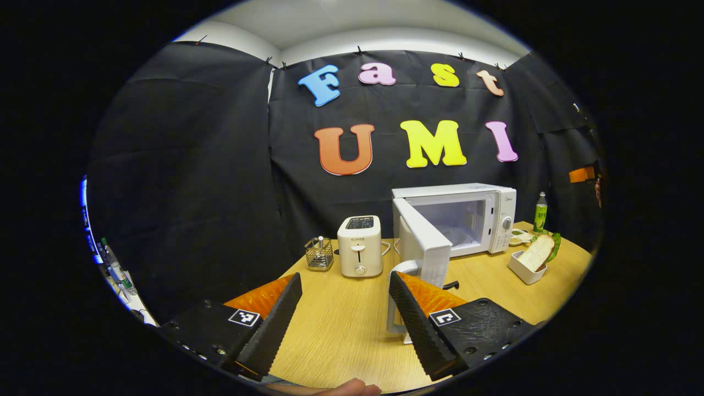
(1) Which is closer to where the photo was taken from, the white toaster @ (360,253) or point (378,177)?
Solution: The white toaster @ (360,253) is nearer.
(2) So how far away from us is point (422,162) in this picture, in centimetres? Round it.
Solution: Its depth is about 81 centimetres.
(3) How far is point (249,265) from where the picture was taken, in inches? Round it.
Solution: 28 inches from the camera.
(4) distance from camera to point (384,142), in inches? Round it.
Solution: Around 33 inches.
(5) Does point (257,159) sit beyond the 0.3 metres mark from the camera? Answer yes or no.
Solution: Yes
